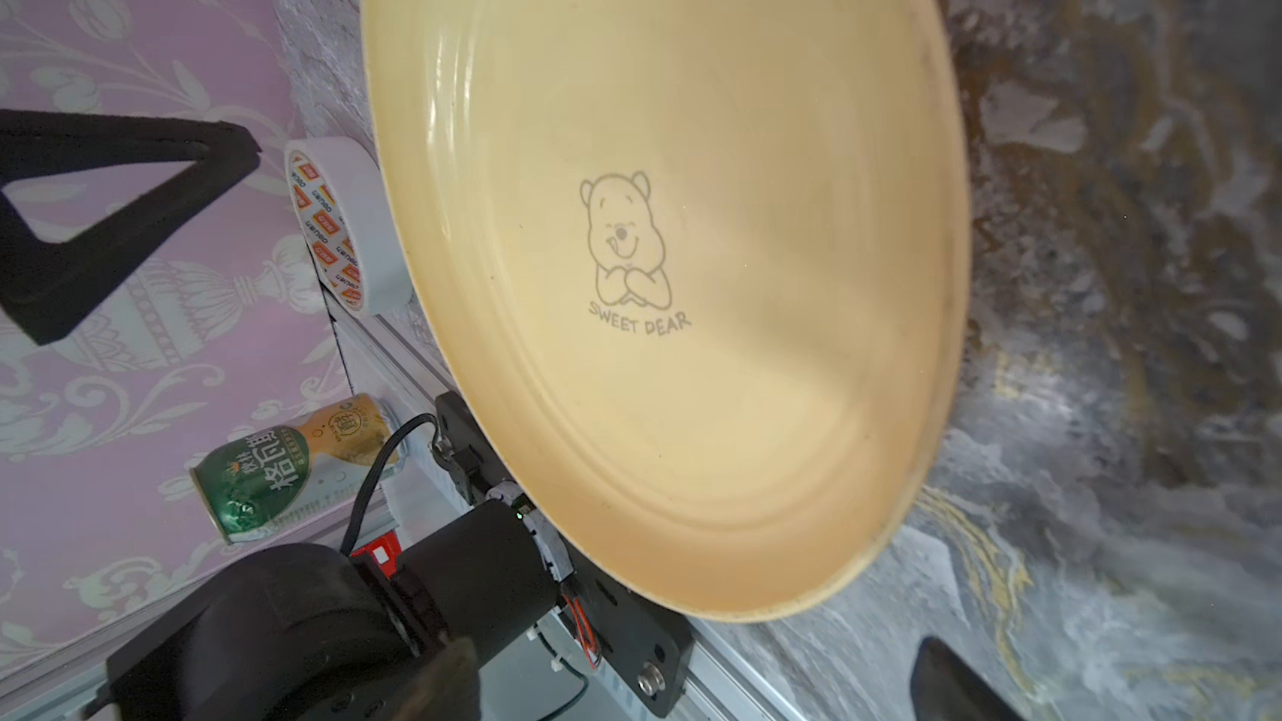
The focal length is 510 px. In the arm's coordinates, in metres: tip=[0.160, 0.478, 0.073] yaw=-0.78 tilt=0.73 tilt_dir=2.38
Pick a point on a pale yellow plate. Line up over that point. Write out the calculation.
Pale yellow plate: pixel (671, 253)
Spot straight below the gripper: (803, 546)
Gap right in the image ≈ -0.056 m
Gap up in the image ≈ 0.053 m
Image right, in the arm's axes = (cos(yaw), sin(yaw)) = (cos(-0.78), sin(-0.78)) = (0.711, -0.703)
Image up, in the arm's axes = (-sin(yaw), cos(yaw)) = (0.703, 0.711)
Move = gap right · image right + gap up · image up = -0.056 · (0.711, -0.703) + 0.053 · (0.703, 0.711) = (-0.003, 0.077) m
New position = tip + move = (0.160, 0.478) + (-0.003, 0.077) = (0.157, 0.555) m
Distance to move = √((-0.003)² + 0.077²) = 0.077 m
Lined up to begin with (within 0.02 m)? 0.077 ≥ 0.02, so no
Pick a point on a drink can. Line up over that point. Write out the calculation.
Drink can: pixel (295, 463)
Spot straight below the gripper: (803, 546)
Gap right in the image ≈ -0.344 m
Gap up in the image ≈ -0.115 m (measured in the arm's xy plane; from this camera angle, the point appears above the landing spot)
Image right, in the arm's axes = (cos(yaw), sin(yaw)) = (cos(-0.78), sin(-0.78)) = (0.711, -0.703)
Image up, in the arm's axes = (-sin(yaw), cos(yaw)) = (0.703, 0.711)
Move = gap right · image right + gap up · image up = -0.344 · (0.711, -0.703) + (-0.115) · (0.703, 0.711) = (-0.325, 0.160) m
New position = tip + move = (0.160, 0.478) + (-0.325, 0.160) = (-0.165, 0.638) m
Distance to move = √((-0.325)² + 0.160²) = 0.362 m
Lined up to begin with (within 0.02 m)? 0.362 ≥ 0.02, so no
